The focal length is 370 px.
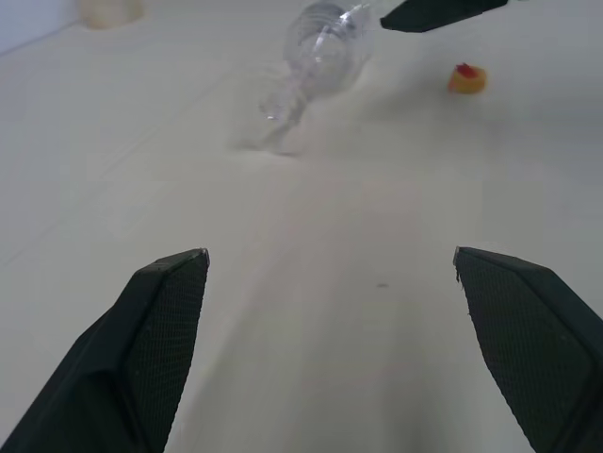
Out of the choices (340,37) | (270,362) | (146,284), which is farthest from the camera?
(340,37)

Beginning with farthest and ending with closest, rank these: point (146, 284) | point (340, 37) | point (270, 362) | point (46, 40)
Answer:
point (46, 40), point (340, 37), point (270, 362), point (146, 284)

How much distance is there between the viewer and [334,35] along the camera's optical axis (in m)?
0.31

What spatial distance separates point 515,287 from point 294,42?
12.26 inches

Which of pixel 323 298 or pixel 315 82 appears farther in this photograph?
pixel 315 82

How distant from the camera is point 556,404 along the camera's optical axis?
6.4 cm

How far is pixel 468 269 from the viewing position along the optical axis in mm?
96

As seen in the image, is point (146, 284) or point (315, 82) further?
point (315, 82)

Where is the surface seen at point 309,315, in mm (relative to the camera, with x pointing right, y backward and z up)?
(4, -184, -43)

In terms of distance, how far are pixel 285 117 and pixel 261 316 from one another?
193mm

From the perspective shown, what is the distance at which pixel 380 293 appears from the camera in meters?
0.18

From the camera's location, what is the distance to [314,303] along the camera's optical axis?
189 millimetres

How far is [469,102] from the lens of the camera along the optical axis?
12.65 inches

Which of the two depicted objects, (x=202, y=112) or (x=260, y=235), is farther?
(x=202, y=112)

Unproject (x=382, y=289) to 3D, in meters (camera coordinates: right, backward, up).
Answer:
(0.040, -0.184, -0.030)

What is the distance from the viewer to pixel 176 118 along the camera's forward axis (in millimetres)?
339

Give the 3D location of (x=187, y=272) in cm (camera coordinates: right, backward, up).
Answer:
(-2.7, -8.7, -1.0)

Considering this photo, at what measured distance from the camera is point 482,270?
88mm

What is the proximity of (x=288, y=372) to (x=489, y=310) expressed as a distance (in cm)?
9.9

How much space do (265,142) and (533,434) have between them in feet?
0.86

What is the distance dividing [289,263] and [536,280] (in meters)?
0.15

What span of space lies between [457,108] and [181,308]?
31.0 centimetres

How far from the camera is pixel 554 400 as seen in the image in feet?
0.21
